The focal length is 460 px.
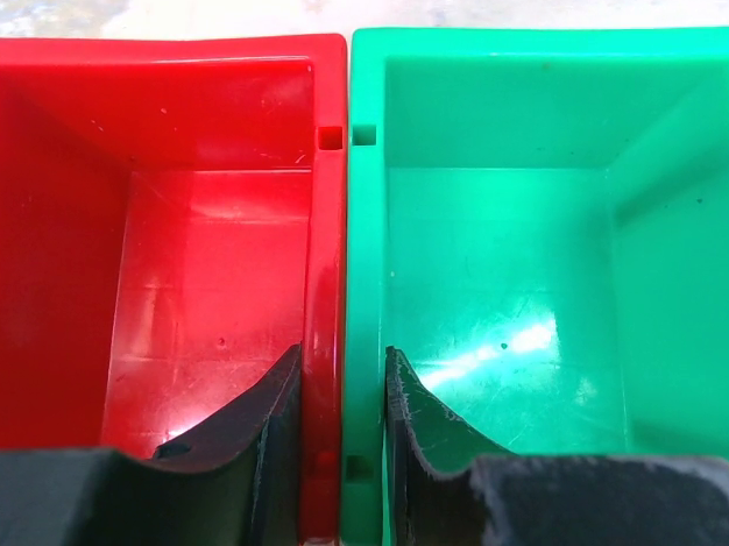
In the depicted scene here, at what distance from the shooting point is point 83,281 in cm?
18.1

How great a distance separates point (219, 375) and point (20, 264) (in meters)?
0.082

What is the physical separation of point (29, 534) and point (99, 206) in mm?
190

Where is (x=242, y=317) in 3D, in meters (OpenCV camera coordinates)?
(-0.053, 0.019, 0.198)

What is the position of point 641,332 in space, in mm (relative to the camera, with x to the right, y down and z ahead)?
(108, 23, 174)

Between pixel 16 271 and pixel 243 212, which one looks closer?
pixel 16 271

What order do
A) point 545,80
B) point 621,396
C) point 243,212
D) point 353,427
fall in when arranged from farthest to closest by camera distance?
point 243,212 → point 621,396 → point 545,80 → point 353,427

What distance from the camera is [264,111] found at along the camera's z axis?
0.168 m

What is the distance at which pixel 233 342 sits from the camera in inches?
7.72

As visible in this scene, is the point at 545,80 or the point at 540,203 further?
the point at 540,203

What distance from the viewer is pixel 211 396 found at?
7.55 inches

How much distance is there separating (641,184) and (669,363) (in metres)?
0.070

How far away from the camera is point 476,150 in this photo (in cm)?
19.2

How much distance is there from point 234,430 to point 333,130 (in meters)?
0.093

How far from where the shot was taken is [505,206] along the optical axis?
20.2 centimetres

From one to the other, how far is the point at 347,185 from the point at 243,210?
89 millimetres

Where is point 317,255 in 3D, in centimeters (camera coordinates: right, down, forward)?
(-1.3, -0.5, 12.9)

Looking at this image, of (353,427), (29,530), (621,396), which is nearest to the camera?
(29,530)

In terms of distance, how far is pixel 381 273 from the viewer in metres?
0.126

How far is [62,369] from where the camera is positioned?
0.168 m

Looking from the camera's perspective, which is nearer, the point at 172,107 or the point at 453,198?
the point at 172,107

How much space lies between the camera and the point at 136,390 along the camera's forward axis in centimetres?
19.3

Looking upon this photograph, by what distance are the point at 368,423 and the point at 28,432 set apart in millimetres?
121
